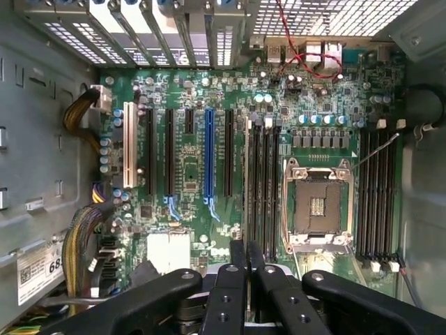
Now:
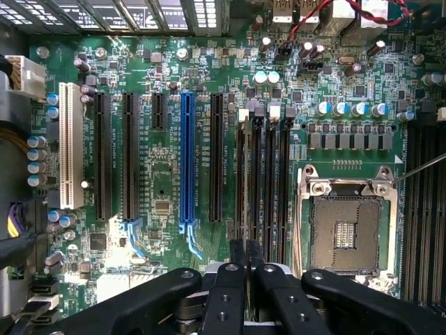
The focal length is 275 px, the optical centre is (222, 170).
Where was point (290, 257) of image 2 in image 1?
[279, 222]
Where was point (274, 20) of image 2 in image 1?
[268, 60]
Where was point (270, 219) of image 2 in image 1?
[266, 195]
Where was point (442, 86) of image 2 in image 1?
[383, 104]
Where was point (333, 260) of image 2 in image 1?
[309, 224]
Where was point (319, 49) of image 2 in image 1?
[298, 80]
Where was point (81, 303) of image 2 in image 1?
[134, 255]
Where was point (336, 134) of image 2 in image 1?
[311, 137]
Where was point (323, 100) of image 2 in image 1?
[302, 113]
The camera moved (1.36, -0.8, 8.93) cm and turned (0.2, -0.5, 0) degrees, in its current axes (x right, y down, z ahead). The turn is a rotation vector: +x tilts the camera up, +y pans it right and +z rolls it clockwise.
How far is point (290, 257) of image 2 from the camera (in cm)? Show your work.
Same point in image 1: (279, 222)
Lens distortion: small
Without the rotation = (279, 222) rotated by (-0.2, 0.5, 0) degrees = (282, 223)
Disparity in y = 223 - 257 = -34 px
Pixels from centre = 223 - 170 = 53 px
Depth = (focal length × move down - pixels from centre × move ahead) / disparity = (275 × (-0.8) - 53 × 8.93) / (-34) = (-220 - 473.29) / (-34) = -693.29 / (-34) = 20.4 cm
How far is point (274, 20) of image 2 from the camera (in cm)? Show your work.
Same point in image 1: (268, 60)
Lens distortion: small
Without the rotation = (268, 60) rotated by (-0.2, 0.5, 0) degrees = (270, 61)
Disparity in y = 61 - 20 = 41 px
Pixels from centre = 61 - 170 = -109 px
Depth = (focal length × move down - pixels from centre × move ahead) / disparity = (275 × (-0.8) - (-109) × 8.93) / 41 = (-220 - (-973.37)) / 41 = 753.37 / 41 = 18.4 cm
